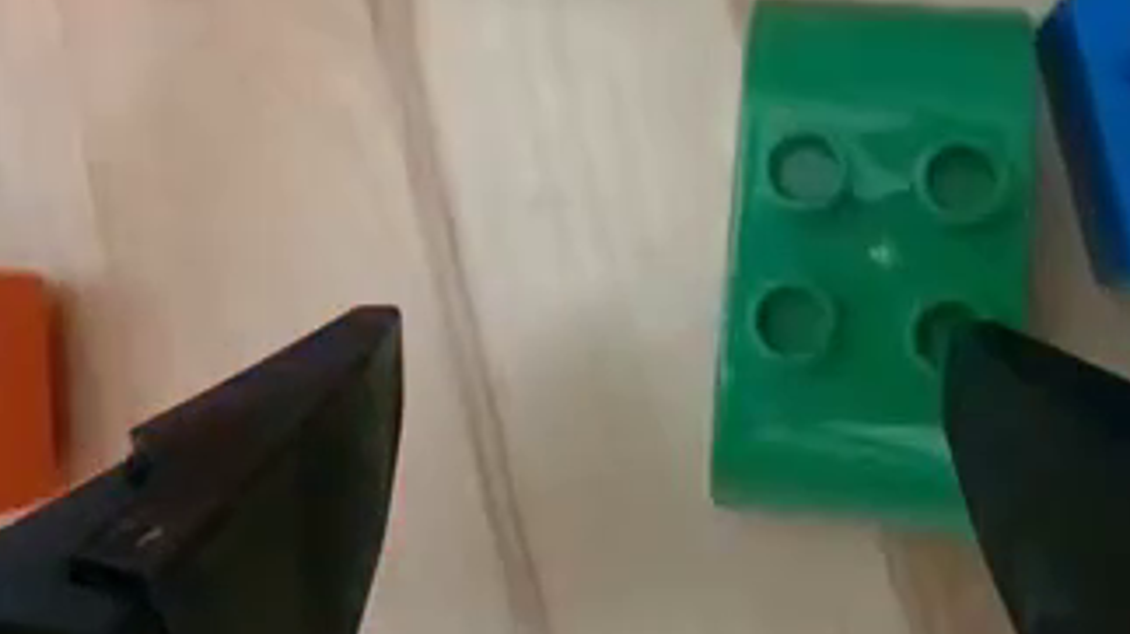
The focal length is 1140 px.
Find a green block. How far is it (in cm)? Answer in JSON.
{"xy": [879, 232], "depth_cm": 12.2}
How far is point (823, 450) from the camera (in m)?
0.121
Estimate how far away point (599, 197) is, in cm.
14.9
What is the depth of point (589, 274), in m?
0.148
